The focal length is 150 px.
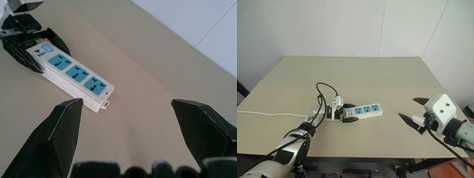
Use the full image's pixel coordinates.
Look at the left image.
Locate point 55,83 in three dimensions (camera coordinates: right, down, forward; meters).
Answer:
(-0.118, -0.010, 0.284)

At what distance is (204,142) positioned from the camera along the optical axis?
0.230ft

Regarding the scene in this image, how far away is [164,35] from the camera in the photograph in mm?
656

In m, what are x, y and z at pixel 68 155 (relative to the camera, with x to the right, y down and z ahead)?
(-0.024, 0.034, 0.073)

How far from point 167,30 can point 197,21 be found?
13.5cm

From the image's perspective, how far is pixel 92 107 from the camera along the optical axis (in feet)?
0.923

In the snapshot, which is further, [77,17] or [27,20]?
[77,17]

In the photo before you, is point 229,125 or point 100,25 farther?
point 100,25

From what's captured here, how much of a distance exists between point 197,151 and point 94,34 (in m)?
0.430

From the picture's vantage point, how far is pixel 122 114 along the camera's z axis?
30.9cm

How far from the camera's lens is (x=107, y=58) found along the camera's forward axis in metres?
0.400

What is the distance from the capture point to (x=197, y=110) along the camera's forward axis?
2.94 inches

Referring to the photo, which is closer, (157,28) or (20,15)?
(20,15)

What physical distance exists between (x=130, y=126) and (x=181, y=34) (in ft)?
1.726

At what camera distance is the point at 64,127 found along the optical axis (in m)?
0.070

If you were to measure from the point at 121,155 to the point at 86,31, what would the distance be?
0.360m

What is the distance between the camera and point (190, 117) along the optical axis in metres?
0.081

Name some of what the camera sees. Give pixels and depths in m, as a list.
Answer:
- strip (76, 74): 0.281 m
